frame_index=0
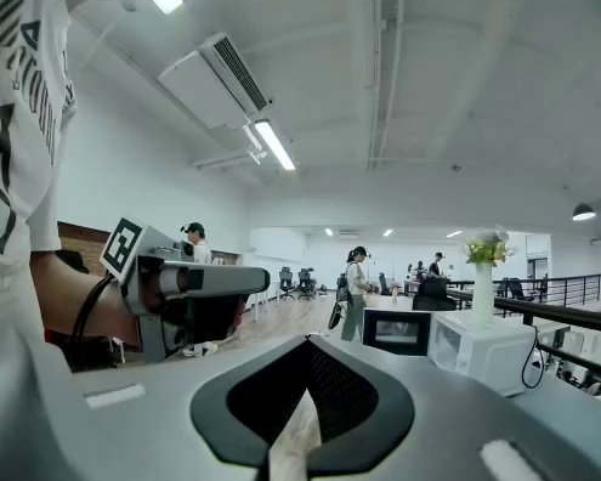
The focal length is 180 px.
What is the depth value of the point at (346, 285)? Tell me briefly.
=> Approximately 2.33 metres.
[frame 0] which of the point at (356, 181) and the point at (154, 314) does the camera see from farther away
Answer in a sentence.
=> That's the point at (356, 181).
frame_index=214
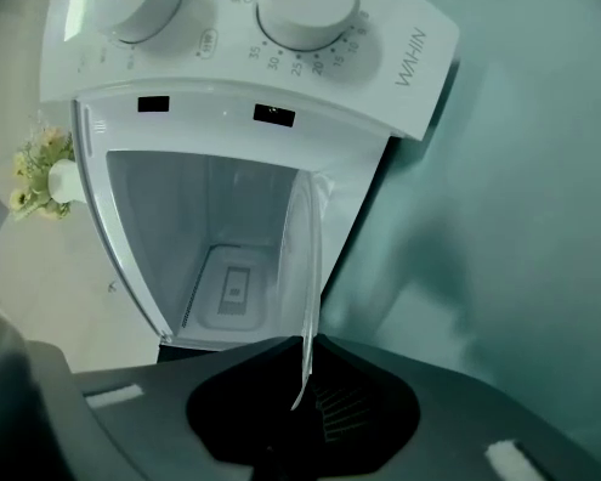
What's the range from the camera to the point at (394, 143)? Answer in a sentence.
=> I'd estimate 0.13 metres.
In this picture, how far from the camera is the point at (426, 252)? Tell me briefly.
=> Around 0.10 metres.
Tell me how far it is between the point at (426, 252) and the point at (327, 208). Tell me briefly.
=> Straight line: 0.08 metres.
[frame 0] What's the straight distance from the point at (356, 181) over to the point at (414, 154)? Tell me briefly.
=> About 1.31 metres.
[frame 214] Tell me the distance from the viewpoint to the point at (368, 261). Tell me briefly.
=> About 0.15 metres from the camera.
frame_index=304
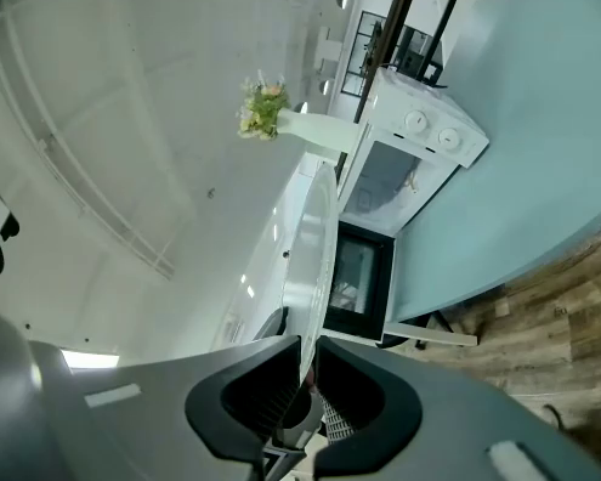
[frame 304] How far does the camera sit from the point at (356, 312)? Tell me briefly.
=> Estimated at 0.49 metres.
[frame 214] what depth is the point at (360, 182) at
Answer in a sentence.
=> The camera is 0.13 metres from the point at (360, 182).
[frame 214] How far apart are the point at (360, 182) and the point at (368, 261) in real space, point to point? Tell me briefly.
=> About 0.07 metres apart.
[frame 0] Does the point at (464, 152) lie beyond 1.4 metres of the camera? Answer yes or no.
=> yes
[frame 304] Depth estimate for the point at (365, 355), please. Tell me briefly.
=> Maybe 0.07 metres.
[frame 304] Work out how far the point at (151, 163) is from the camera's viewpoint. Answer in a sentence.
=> The camera is 2.16 metres from the point at (151, 163).
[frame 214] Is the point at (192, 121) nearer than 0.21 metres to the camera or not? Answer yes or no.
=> yes
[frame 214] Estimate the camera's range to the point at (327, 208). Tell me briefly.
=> Around 0.15 metres.
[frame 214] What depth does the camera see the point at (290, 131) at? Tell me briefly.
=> 0.11 metres, roughly.
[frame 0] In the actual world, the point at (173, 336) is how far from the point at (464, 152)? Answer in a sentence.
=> I get 4.50 metres.
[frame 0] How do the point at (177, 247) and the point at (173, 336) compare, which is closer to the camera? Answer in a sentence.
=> It looks like the point at (173, 336) is nearer.
